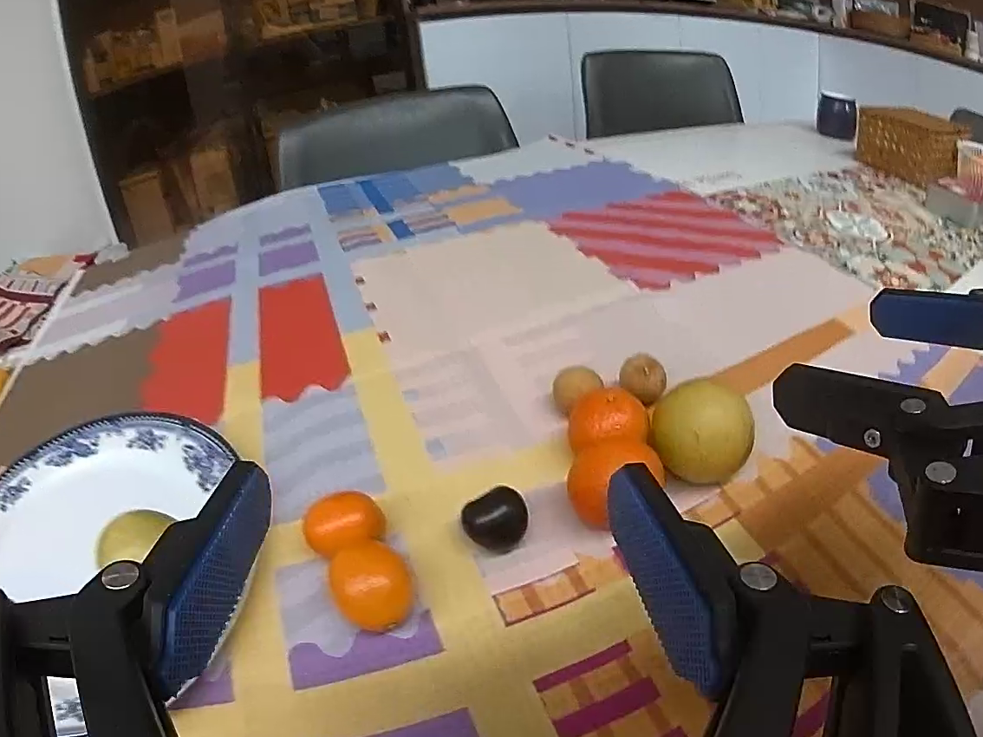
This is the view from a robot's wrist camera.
Between the dark round plum and the green fruit at pixel 702,422, which one is actually smaller?
Answer:
dark round plum
Toward the plate at pixel 28,536: must the dark round plum shift left or right in the frame?
Answer:
left
If the plate at pixel 28,536 were picked up and set down at the green fruit at pixel 702,422, which way would it have moved across the image: left or right?
Answer:
right
Answer down or up: on screen, which way is the plate at pixel 28,536 from the green fruit at pixel 702,422?
Answer:
down
